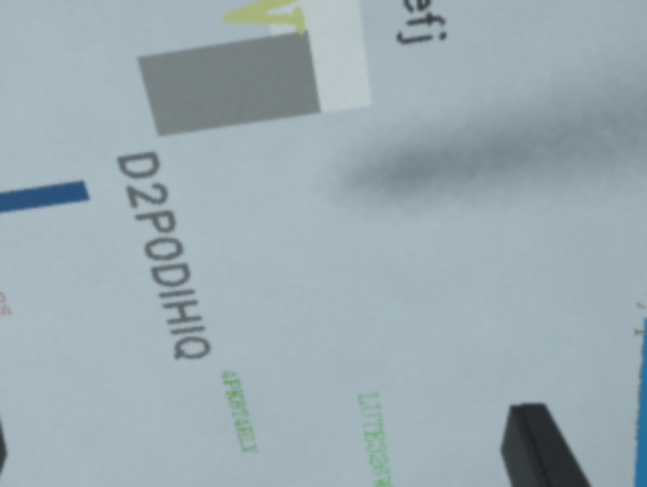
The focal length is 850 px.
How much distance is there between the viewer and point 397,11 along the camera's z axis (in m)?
0.144

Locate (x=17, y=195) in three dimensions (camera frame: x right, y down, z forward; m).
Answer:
(-0.059, -0.009, 0.162)

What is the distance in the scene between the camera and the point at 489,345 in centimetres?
18.7

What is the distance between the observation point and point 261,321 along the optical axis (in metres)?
0.182

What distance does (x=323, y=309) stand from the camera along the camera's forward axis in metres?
0.181

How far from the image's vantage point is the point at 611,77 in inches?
6.02

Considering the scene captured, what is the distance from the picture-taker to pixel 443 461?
208mm

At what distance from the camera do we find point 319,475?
0.209 m

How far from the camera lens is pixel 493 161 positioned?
162 millimetres

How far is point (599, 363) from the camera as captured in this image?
191mm
